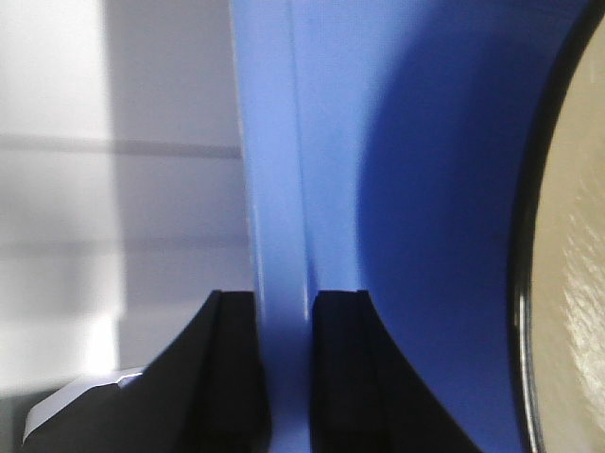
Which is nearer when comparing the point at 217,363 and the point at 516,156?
the point at 217,363

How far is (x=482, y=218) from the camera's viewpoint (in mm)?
180

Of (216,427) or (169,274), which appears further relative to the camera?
(169,274)

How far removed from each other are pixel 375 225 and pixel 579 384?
0.080 metres

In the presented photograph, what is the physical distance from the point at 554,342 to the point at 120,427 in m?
0.130

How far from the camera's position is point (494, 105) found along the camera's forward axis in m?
0.180

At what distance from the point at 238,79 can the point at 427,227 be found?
0.342 feet

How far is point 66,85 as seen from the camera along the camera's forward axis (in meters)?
0.181

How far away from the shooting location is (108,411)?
6.5cm

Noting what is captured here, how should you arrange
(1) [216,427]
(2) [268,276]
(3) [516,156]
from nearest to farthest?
(1) [216,427] → (2) [268,276] → (3) [516,156]

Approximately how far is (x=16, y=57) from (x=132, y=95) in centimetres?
4.2

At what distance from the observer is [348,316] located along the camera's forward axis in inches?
3.65

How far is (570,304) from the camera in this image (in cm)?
14.7

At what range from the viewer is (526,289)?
9.5 cm

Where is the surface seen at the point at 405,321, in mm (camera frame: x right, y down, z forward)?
(41, 42, 168)

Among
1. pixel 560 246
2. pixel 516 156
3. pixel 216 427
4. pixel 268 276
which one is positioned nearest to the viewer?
pixel 216 427

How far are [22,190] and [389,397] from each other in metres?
0.158

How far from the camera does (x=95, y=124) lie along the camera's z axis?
185 millimetres

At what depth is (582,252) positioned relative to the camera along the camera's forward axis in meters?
0.150

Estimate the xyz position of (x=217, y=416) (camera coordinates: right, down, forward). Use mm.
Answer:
(-11, 31, 70)

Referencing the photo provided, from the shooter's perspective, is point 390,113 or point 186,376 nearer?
point 186,376

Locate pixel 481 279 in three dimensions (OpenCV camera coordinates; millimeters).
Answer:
(71, 28, 176)

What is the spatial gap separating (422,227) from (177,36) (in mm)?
129
